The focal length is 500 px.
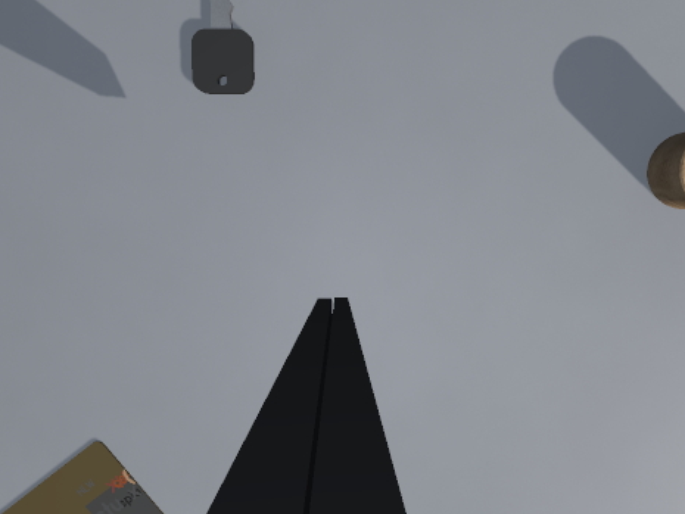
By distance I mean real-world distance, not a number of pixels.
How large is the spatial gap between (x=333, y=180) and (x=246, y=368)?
3.35 inches

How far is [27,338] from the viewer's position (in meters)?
0.22

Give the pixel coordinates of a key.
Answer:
[223,52]

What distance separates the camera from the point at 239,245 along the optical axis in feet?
0.66

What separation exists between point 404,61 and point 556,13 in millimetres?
57

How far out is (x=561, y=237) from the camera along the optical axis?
18.5 cm

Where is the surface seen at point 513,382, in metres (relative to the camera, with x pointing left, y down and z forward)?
(-0.068, 0.050, 0.195)

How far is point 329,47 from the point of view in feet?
0.61

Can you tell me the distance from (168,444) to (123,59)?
15.7 centimetres

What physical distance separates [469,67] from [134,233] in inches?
5.74

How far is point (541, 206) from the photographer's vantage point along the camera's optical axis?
185 millimetres

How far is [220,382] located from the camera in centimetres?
21.0

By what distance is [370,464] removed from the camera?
8.7cm

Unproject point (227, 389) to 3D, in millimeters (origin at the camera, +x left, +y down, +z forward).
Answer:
(47, 55, 210)

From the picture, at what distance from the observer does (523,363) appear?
0.19 m
